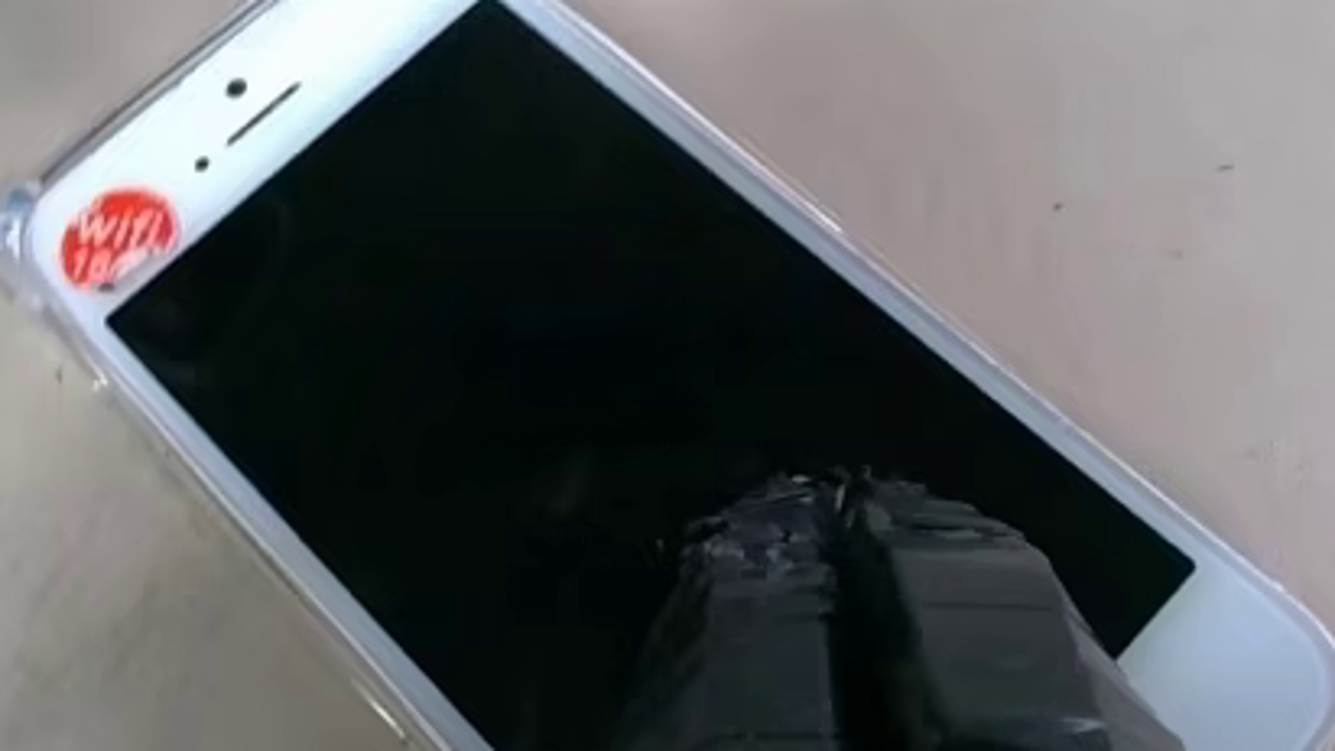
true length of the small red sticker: 0.012 m
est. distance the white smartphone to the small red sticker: 0.056 m
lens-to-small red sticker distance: 0.121 m
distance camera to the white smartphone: 0.112 m
